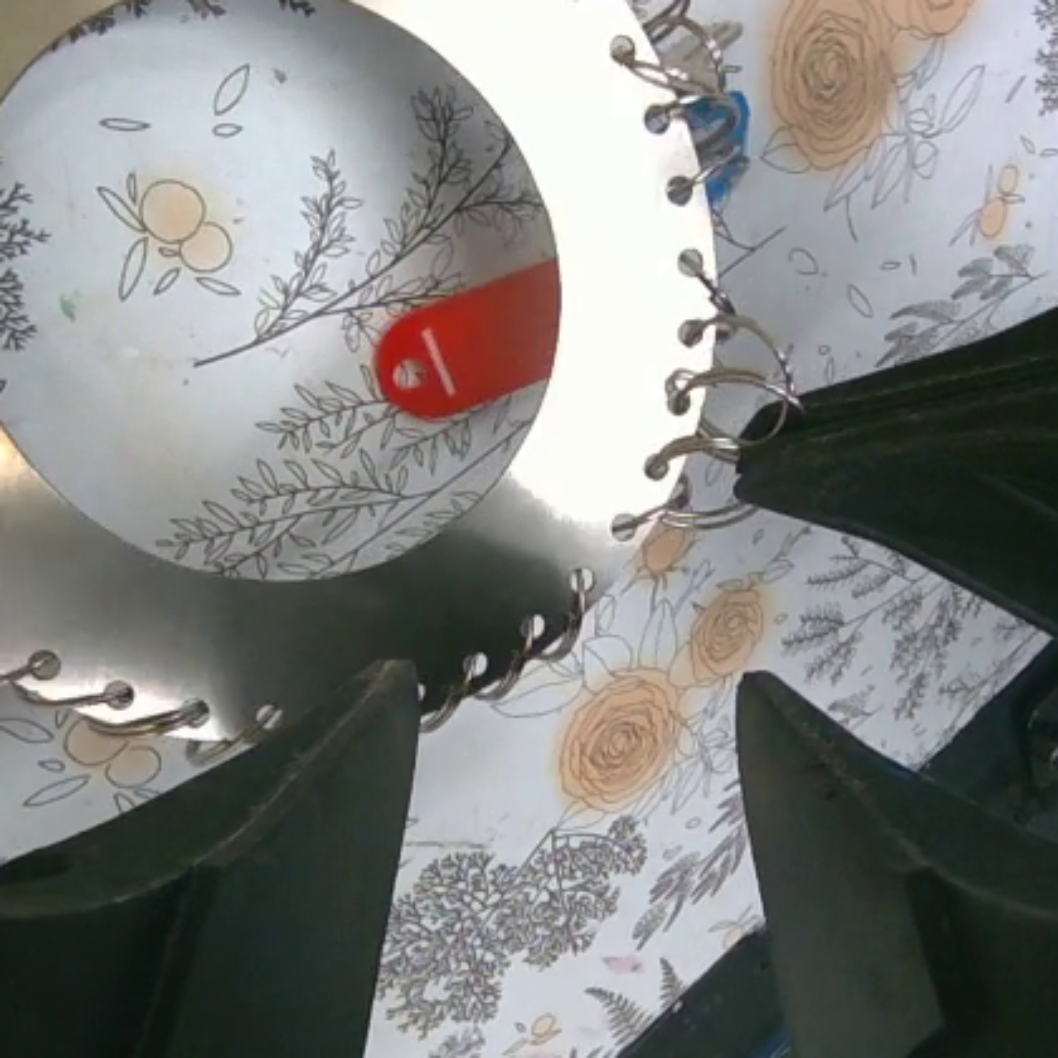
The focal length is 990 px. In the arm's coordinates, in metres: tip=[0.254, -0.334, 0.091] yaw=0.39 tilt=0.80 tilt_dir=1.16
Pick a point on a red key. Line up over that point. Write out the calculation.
Red key: pixel (477, 346)
Spot straight below the gripper: (485, 631)
Gap right in the image ≈ 0.017 m
Gap up in the image ≈ 0.043 m
Image right, in the arm's axes = (cos(yaw), sin(yaw)) = (cos(0.39), sin(0.39)) = (0.925, 0.380)
Image up, in the arm's axes = (-sin(yaw), cos(yaw)) = (-0.380, 0.925)
Move = gap right * image right + gap up * image up = 0.017 * (0.925, 0.380) + 0.043 * (-0.380, 0.925) = (-0.001, 0.046) m
Target = tip + move = (0.254, -0.334) + (-0.001, 0.046) = (0.253, -0.288) m
Length of the move = sqrt((-0.001)^2 + 0.046^2) = 0.046 m
Already lined up (within 0.02 m)? 0.046 >= 0.02, so no
